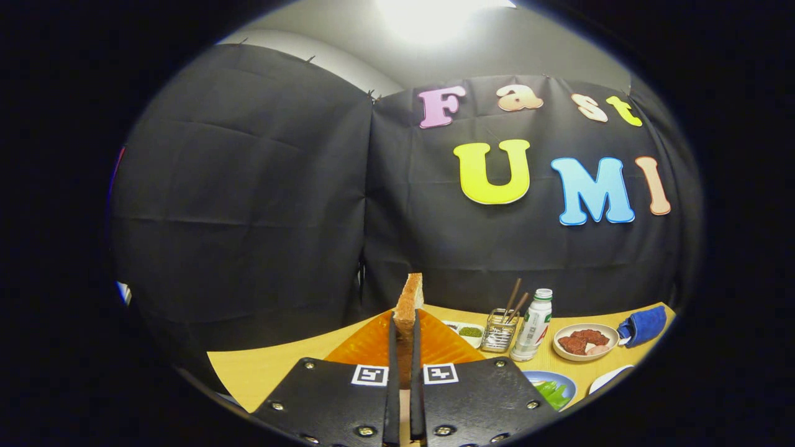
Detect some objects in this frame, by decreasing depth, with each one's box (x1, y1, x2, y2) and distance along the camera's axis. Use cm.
yellow letter U: [453, 140, 530, 204], 72.3 cm
metal wire basket: [480, 309, 519, 353], 37.0 cm
white bottle: [510, 289, 552, 361], 28.2 cm

